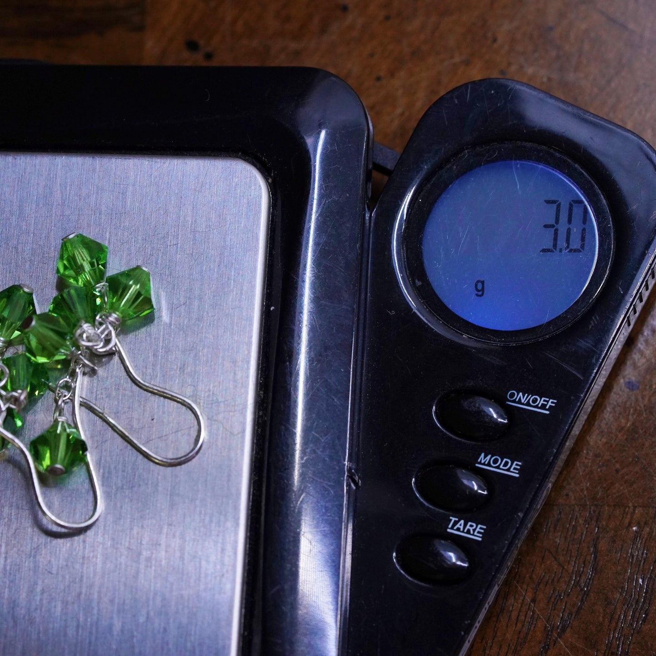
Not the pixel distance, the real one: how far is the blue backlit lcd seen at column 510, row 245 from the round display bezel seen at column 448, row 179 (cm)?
1.2 cm

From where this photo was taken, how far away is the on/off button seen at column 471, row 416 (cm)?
12.4 cm

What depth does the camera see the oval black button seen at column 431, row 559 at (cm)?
12.2 cm

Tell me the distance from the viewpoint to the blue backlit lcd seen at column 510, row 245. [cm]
12.9 cm

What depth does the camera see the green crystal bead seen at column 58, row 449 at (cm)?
12.1 cm

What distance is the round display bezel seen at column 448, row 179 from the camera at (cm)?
13.2 cm

